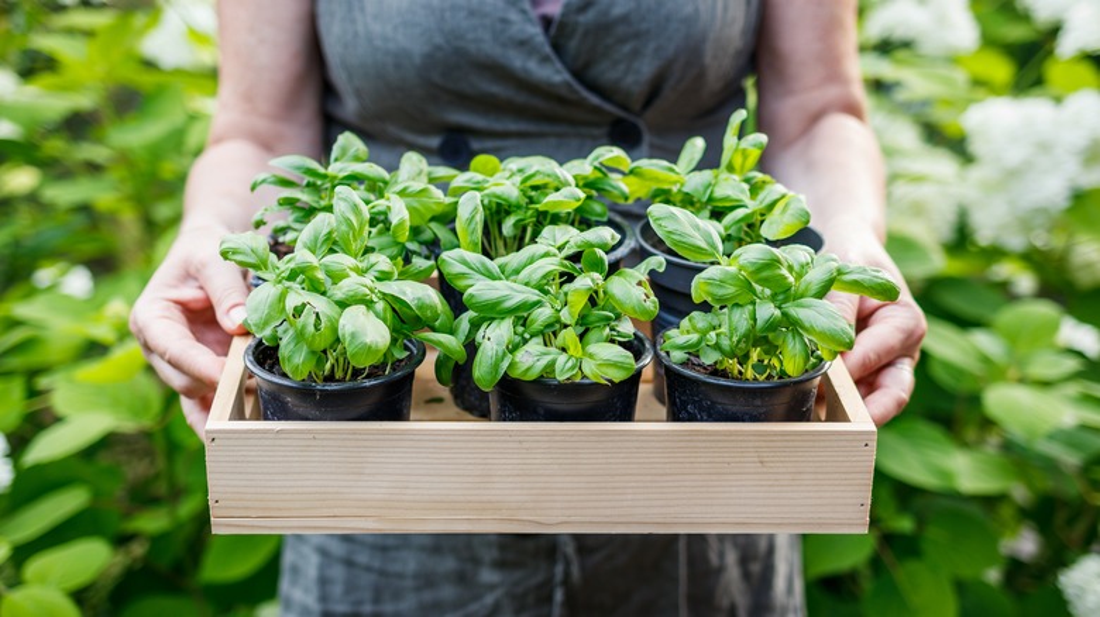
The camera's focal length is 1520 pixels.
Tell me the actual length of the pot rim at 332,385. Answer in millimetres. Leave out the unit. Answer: 102
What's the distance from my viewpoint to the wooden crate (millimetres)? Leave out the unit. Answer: 858
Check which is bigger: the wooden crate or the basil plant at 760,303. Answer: wooden crate
